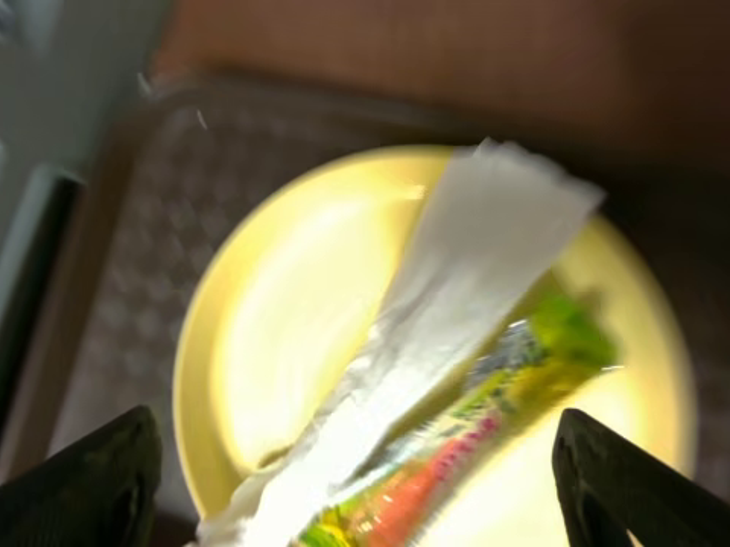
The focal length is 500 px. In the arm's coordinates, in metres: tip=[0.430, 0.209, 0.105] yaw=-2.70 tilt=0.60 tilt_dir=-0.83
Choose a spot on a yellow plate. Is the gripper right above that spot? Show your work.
Yellow plate: pixel (303, 266)
Going straight down, the gripper lands at: (394, 404)
Offset right in the picture: about -0.040 m
Offset up in the picture: about 0.051 m
Picture right, in the arm's axes = (cos(yaw), sin(yaw)) = (cos(-2.70), sin(-2.70)) = (-0.904, -0.427)
Picture up, in the arm's axes = (-sin(yaw), cos(yaw)) = (0.427, -0.904)
Move = offset right * picture right + offset up * picture up = -0.040 * (-0.904, -0.427) + 0.051 * (0.427, -0.904) = (0.058, -0.029) m
New position = tip + move = (0.430, 0.209) + (0.058, -0.029) = (0.488, 0.180) m
Distance to move = sqrt(0.058^2 + (-0.029)^2) = 0.065 m
Lined up (within 0.02 m)? 0.065 >= 0.02, so no
